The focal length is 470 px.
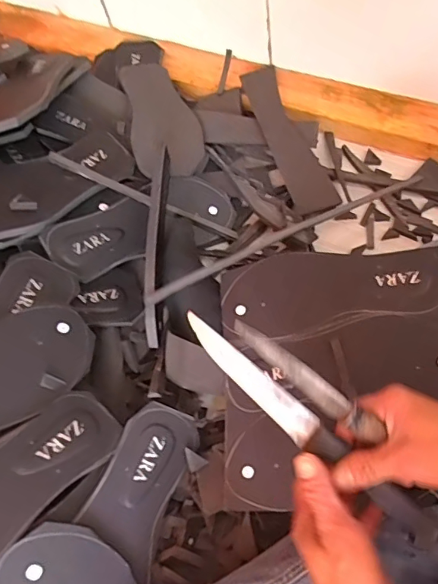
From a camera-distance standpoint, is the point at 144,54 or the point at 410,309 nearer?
the point at 410,309

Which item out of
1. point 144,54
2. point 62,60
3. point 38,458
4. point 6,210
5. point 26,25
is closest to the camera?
point 38,458

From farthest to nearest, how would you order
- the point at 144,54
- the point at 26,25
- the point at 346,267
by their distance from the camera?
the point at 26,25 > the point at 144,54 > the point at 346,267

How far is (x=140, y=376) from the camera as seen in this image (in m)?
0.575

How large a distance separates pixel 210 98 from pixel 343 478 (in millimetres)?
643

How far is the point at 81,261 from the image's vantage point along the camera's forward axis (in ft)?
1.958

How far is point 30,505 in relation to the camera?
43.1cm

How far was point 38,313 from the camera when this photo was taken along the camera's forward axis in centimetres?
53.1

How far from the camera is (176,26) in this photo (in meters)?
0.819

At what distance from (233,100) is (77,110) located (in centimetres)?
24.0

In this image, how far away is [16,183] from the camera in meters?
0.608

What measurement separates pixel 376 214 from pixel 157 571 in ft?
1.703

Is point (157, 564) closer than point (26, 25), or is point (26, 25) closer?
point (157, 564)

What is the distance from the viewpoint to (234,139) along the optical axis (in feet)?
2.363

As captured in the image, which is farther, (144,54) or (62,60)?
(144,54)

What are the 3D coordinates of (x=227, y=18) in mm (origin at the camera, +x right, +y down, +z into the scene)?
(18, -439, 771)

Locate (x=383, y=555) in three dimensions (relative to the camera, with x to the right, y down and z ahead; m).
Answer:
(0.148, 0.235, 0.405)

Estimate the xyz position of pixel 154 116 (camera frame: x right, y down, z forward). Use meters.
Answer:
(-0.094, -0.269, 0.749)

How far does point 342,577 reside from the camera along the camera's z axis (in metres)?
0.304

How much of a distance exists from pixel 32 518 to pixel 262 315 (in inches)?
11.48

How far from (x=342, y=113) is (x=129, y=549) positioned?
0.671 m

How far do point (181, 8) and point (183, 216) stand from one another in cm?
38.4

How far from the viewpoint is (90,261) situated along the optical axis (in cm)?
60.3
